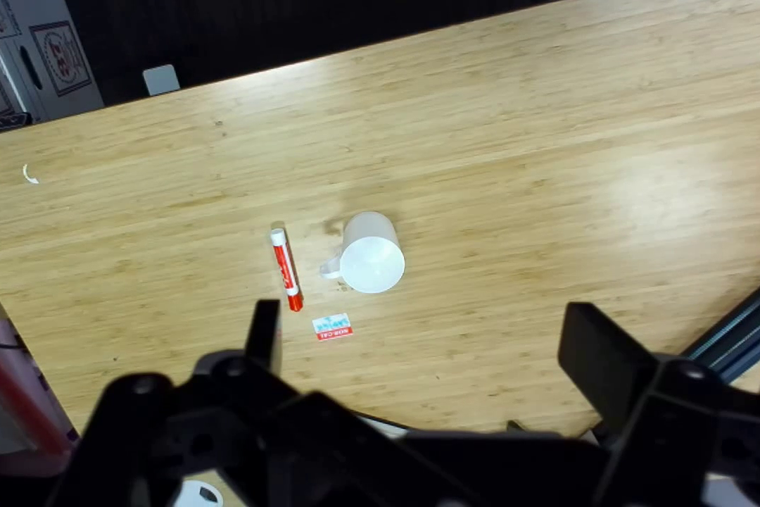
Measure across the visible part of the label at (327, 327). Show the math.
Real size ≈ 5.0 cm
Opposite edges: (315, 330), (350, 323)
Apparent size = √((350 − 315)² + (330 − 323)²) = 36 px
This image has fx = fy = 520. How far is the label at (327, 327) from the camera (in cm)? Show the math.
Distance from the camera = focal length × real size / apparent size = 520 × 5.0 / 36 = 72.2 cm
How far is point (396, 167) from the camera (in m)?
0.608
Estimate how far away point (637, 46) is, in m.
0.533
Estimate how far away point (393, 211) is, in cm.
63.6
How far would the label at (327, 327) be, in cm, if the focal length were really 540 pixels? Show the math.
Distance from the camera = focal length × real size / apparent size = 540 × 5.0 / 36 = 75.0 cm
